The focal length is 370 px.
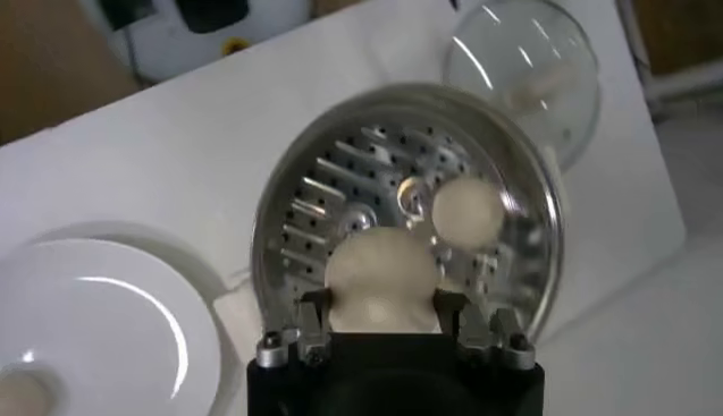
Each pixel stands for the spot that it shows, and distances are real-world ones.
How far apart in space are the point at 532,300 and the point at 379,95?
0.255 meters

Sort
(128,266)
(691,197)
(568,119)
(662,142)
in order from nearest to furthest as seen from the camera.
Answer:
1. (128,266)
2. (568,119)
3. (691,197)
4. (662,142)

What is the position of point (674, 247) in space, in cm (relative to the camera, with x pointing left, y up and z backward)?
(-57.5, -7.3, -67.0)

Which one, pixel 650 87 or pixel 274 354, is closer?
pixel 274 354

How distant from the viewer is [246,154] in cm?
49.3

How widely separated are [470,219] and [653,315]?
43.4 centimetres

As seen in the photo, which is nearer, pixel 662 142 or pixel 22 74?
pixel 22 74

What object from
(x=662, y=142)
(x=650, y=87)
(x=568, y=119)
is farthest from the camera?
(x=650, y=87)

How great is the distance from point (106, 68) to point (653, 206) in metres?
1.258

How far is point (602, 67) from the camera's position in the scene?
0.614 metres

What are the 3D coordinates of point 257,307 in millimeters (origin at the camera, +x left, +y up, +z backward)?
(101, -97, -360)

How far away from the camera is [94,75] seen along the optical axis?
37.00 inches

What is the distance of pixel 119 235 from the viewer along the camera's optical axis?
18.23 inches

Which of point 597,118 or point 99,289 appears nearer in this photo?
point 99,289

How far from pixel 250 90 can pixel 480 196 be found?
0.325 m

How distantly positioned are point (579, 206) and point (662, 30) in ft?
4.404

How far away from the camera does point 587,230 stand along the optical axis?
0.624 metres

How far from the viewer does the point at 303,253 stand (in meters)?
0.401

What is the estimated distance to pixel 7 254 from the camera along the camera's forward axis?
438 mm

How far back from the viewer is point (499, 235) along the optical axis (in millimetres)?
404

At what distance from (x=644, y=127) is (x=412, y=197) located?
19.95 inches

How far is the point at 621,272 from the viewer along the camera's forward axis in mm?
645

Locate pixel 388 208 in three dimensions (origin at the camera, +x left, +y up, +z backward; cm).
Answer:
(-3.1, 0.0, -41.9)
